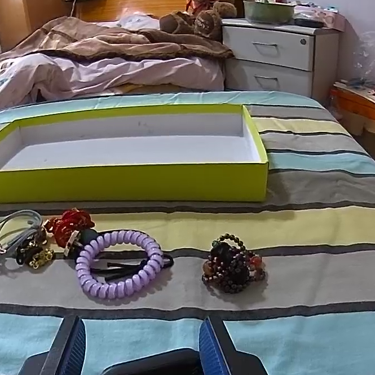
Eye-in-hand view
how far is it the lime-green box at (120, 190) to the spot at pixel (277, 17)
A rough figure will do.
Answer: Approx. 1240mm.
How much is the distance from the spot at pixel (100, 133) to the spot at pixel (363, 81)? A rough figure will do.
Answer: Approx. 1468mm.
ok so the lime-green box at (120, 190) and the spot at pixel (363, 81), which one is further away from the camera in this shot
Answer: The spot at pixel (363, 81).
Range to the spot at pixel (280, 102)? A rough figure will do.
Answer: Approx. 500mm.
Depth estimate for the spot at pixel (226, 220), please. A rough figure will do.
Answer: Approx. 254mm.
